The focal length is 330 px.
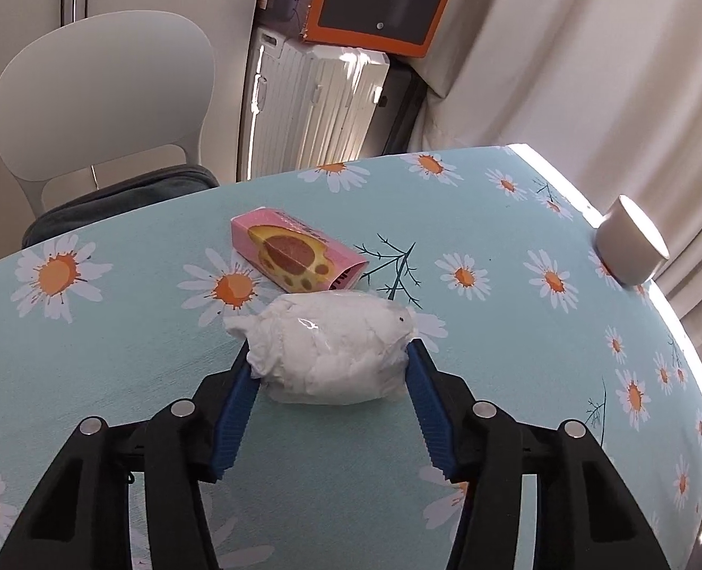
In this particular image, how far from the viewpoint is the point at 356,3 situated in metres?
0.54

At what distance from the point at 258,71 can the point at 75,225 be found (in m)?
0.66

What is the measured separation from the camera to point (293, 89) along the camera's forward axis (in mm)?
689

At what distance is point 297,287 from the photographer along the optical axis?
14.9 cm

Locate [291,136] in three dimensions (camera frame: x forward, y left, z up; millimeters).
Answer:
(778, 152, 386)

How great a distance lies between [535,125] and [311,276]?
0.83 m

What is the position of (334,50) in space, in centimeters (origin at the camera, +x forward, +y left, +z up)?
(62.4, 3.1, 54.9)

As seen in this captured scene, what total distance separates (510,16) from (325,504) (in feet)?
3.34

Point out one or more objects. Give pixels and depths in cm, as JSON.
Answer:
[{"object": "desk", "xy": [68, 370], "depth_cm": 10.0}, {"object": "wad", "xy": [328, 347], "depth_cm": 11.1}]

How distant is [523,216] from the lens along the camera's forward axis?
289mm

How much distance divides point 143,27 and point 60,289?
45.8 cm

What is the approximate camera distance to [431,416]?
8.9cm

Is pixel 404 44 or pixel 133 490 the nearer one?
pixel 133 490

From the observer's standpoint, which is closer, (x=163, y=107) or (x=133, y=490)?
(x=133, y=490)

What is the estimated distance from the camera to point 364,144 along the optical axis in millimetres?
1075

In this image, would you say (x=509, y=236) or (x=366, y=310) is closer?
(x=366, y=310)

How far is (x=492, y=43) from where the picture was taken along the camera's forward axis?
65.7 cm

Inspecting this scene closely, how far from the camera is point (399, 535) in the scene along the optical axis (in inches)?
4.17
